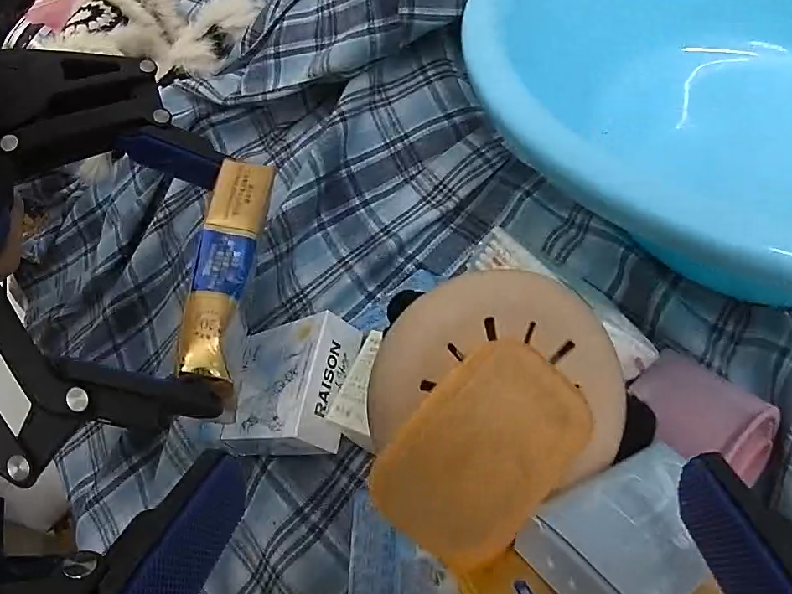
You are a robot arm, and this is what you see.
The real width of the amber case is roughly 6 cm.
The camera depth at the amber case is 13 cm.
